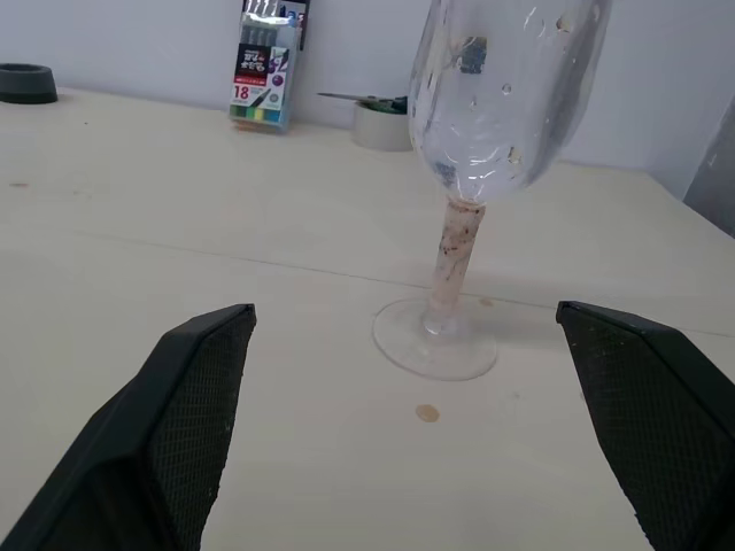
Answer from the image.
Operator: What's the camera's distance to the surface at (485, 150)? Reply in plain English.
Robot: Relative to the camera, the surface at (485, 150) sits at a depth of 0.189m.
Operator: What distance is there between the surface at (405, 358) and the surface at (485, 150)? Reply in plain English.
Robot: The straight-line distance between the surface at (405, 358) and the surface at (485, 150) is 0.118m.
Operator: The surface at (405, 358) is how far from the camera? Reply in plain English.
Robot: From the viewpoint of this photo, the surface at (405, 358) is 0.249m away.
